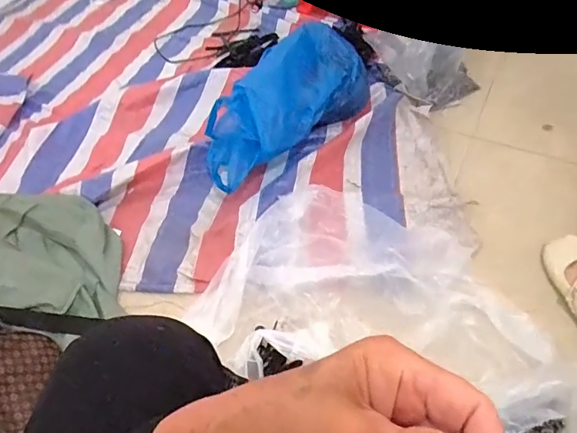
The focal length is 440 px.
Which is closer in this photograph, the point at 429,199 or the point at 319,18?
the point at 429,199

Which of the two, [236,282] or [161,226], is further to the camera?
[161,226]

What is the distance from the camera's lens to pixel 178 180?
40.71 inches

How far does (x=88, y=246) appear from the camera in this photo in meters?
0.918

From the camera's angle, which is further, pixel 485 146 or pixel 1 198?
pixel 485 146

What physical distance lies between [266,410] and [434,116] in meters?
1.065

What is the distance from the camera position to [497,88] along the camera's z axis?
4.321 ft

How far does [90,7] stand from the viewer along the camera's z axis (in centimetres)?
159.2

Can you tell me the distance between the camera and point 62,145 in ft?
3.681

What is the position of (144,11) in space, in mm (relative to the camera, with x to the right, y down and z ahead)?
(-510, -727, 1560)

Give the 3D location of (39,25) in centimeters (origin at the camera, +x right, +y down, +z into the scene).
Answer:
(-85.5, -65.7, 151.3)

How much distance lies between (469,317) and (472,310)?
15 millimetres

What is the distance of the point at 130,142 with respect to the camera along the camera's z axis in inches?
43.85

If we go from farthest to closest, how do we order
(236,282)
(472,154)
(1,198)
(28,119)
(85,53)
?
1. (85,53)
2. (28,119)
3. (472,154)
4. (1,198)
5. (236,282)

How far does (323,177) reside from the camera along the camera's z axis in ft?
3.328

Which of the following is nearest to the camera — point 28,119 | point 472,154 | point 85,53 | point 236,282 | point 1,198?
point 236,282

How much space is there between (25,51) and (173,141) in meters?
0.783

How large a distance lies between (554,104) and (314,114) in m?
0.755

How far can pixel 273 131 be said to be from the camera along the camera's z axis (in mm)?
972

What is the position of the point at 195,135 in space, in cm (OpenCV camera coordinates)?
(-24.1, -20.8, 114.0)

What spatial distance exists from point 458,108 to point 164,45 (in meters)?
0.920

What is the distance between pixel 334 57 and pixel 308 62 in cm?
9.7

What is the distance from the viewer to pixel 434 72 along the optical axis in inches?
44.30
